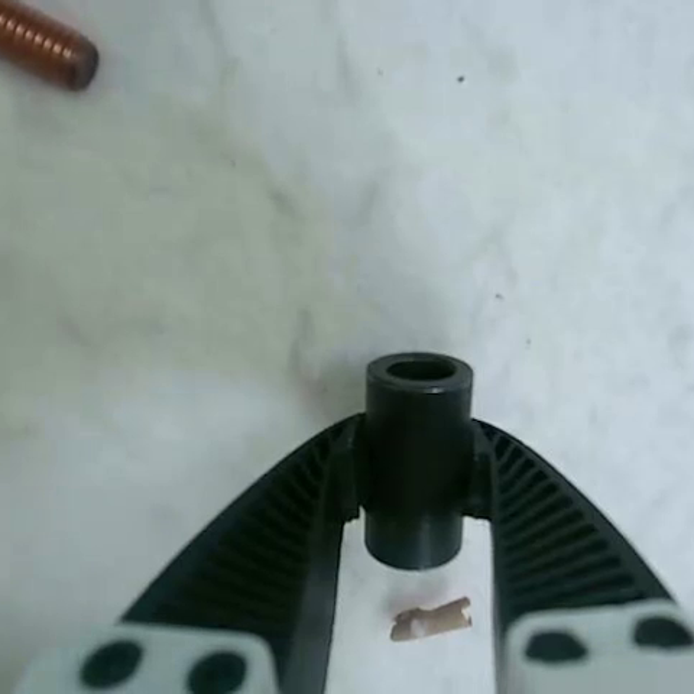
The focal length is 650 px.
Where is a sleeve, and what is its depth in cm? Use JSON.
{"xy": [418, 454], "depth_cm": 11.4}
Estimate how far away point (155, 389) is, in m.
0.138
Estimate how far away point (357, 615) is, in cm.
15.4
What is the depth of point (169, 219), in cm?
12.8
